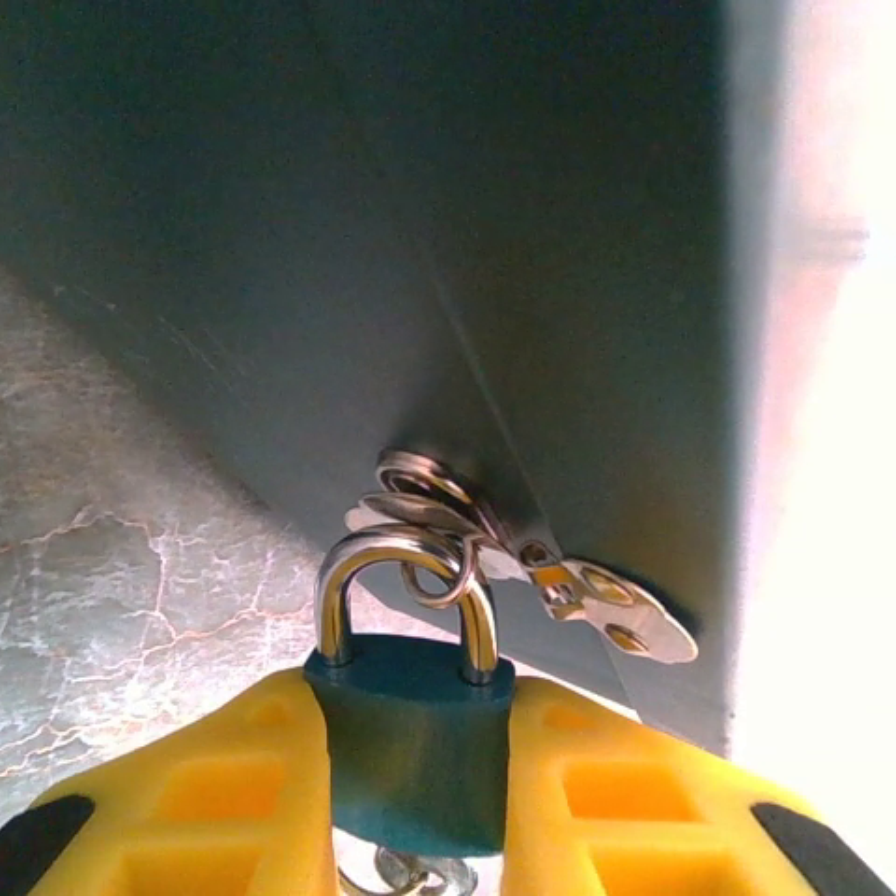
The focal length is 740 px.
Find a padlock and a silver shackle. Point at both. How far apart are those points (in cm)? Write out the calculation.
Padlock: pixel (415, 708), depth ≈ 7.9 cm
Silver shackle: pixel (411, 546), depth ≈ 7.5 cm
Offset across the image ≈ 1.8 cm
Depth offset = 7.9 − 7.5 = 0.4 cm
Total distance = √(offset across the image² + depth offset²) = √(1.8² + 0.4²) = 1.8 cm
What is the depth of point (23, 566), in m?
0.10
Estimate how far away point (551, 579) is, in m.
0.08
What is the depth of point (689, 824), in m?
0.06
